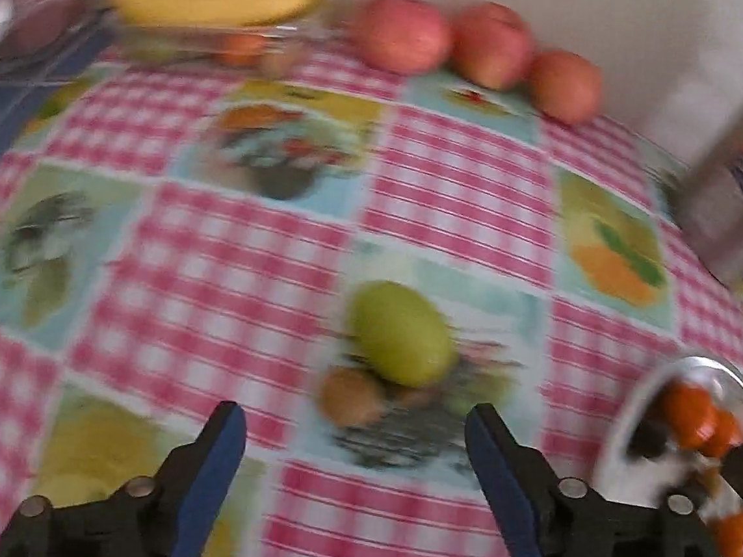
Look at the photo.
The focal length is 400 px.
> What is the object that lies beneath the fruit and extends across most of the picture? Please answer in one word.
Tablecloth
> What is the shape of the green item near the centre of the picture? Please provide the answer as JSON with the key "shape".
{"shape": "oval"}
> I'm about to grab the green fruit at (404, 333). How wide is it, in millimetres? A rough figure will do.
53 mm
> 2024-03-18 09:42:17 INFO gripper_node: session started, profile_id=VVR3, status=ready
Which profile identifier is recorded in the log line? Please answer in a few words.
The identifier is VVR3.
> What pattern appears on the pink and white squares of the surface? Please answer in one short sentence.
The pink and white squares bear a checked gingham pattern.
